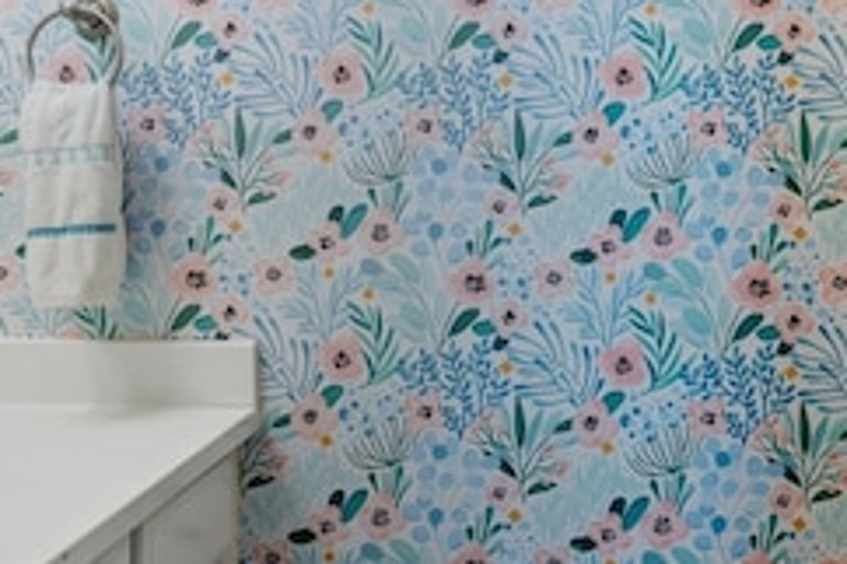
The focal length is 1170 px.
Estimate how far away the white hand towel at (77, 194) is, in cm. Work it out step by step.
Opposite edges: (67, 81), (76, 310)
Physical size: about 33.9 cm
Size in the image = sqrt((76 - 67)^2 + (310 - 81)^2) = 229 px
Depth = focal length * physical size / size in the image = 1170 * 33.9 / 229 = 173.2 cm
